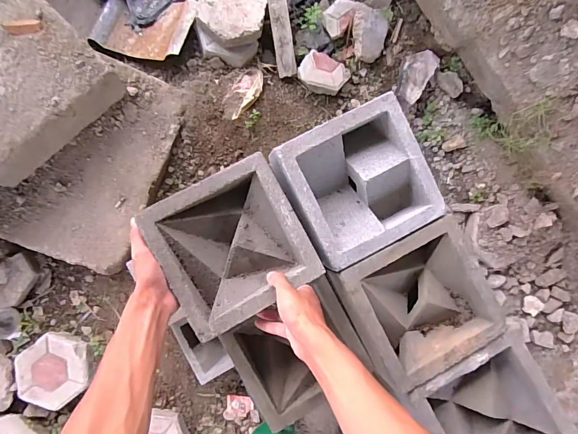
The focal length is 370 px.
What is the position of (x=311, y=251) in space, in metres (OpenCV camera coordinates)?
(0.031, 0.049, 0.526)

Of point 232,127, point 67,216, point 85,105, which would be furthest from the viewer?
point 232,127

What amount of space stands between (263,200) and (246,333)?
0.227 meters

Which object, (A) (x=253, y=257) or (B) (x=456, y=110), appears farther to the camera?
(B) (x=456, y=110)

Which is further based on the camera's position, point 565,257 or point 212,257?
point 565,257

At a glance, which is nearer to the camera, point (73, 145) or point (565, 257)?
point (73, 145)

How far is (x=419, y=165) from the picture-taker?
54.8 cm

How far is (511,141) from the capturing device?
1071 millimetres

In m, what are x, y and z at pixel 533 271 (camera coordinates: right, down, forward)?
(0.813, 0.180, 1.242)

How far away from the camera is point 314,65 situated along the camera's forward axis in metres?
1.146

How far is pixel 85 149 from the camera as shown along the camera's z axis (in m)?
1.038

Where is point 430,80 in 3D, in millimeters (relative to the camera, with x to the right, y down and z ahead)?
(452, -437, 1193)

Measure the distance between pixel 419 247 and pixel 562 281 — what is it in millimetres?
980

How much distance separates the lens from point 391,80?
47.62 inches

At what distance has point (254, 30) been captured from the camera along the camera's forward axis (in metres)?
1.096

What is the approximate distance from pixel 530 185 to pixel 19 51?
4.732ft

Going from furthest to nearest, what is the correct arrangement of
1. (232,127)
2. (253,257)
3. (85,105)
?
(232,127)
(85,105)
(253,257)

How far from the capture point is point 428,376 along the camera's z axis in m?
0.544

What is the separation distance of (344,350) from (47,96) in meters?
0.902

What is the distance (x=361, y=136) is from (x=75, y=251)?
0.875 m

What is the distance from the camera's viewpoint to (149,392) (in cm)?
39.9

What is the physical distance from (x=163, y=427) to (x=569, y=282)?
138.6cm

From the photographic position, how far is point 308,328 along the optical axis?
1.434 ft
